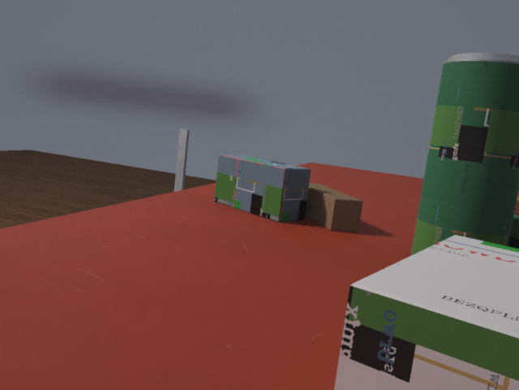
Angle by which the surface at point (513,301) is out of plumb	90°
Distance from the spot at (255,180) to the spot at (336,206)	76 mm
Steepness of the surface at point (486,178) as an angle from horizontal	90°
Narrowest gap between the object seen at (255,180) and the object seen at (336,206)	9 mm
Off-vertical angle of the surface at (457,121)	0°
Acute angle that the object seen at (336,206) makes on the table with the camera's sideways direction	73°
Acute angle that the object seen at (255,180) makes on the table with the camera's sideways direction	47°
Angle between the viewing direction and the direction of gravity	81°
